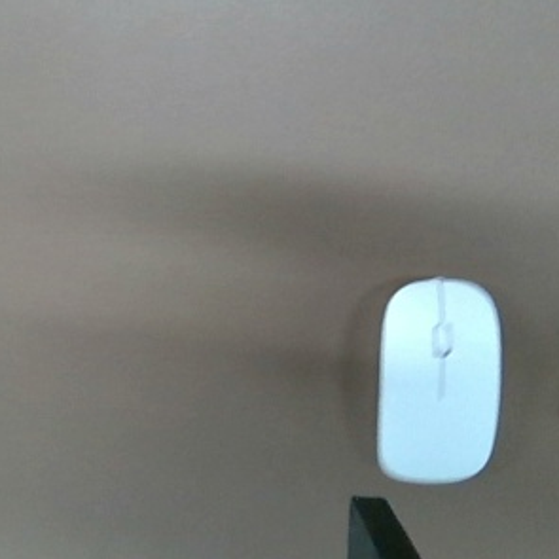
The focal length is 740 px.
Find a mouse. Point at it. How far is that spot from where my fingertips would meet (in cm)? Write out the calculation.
Where the fingertips would meet: at (134, 513), depth ≈ 16.4 cm
Mouse: at (442, 332), depth ≈ 37.2 cm
Forward = object depth − fingertip depth = 37.2 − 16.4 = 20.8 cm
Right of the fingertips ≈ 14.3 cm
Down from the fingertips ≈ -1.3 cm
Straight-line distance = √(forward² + right² + down²) = √(20.8² + 14.3² + (-1.3)²) = 25.3 cm
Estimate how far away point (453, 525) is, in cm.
41.3
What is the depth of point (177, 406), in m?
0.413
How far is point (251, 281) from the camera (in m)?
0.390
